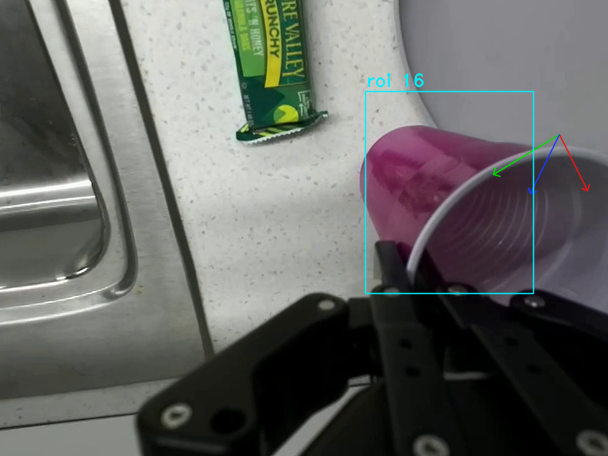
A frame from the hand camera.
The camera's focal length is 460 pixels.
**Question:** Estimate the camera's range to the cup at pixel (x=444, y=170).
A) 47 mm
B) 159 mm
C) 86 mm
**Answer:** B)

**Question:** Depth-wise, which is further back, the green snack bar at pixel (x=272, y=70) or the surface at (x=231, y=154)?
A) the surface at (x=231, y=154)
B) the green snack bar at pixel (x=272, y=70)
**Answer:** A)

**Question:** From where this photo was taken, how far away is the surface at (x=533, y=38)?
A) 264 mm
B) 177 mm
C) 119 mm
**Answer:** A)

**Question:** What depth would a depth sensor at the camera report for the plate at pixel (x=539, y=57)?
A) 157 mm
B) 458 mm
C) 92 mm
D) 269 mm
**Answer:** D)

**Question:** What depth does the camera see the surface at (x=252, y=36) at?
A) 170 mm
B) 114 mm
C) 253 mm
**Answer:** C)

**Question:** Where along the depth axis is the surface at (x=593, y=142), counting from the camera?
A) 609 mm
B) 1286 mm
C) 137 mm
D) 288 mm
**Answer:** D)

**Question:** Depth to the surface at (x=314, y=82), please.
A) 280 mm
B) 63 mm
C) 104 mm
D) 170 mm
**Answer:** A)

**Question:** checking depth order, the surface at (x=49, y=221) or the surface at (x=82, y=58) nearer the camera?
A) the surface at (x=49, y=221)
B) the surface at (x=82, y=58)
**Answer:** B)

